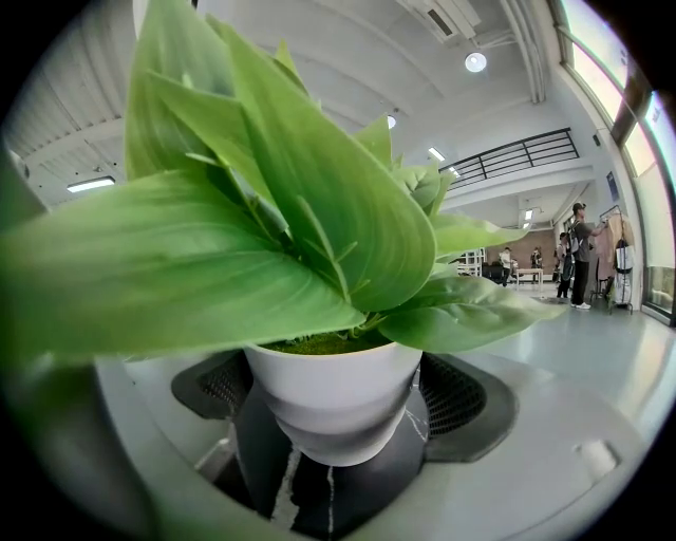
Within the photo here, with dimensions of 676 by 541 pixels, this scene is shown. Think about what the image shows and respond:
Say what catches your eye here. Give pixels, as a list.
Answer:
- white pot [333, 396]

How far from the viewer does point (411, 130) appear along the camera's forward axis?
419.9cm

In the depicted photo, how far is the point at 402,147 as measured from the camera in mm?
4767

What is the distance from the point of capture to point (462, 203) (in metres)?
3.451
